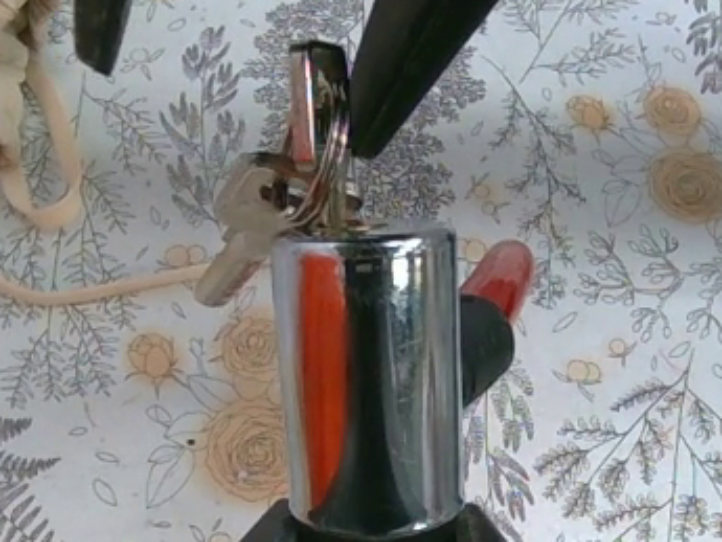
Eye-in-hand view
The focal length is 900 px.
**Question:** the chrome cylinder seen at (361,285), width
**Answer:** 23 mm.

**Question:** dist the key seen at (256,187) to the chrome cylinder seen at (361,285)?
**Answer:** 23 mm.

**Question:** The chrome cylinder seen at (361,285) — real length?
**Answer:** 40 mm.

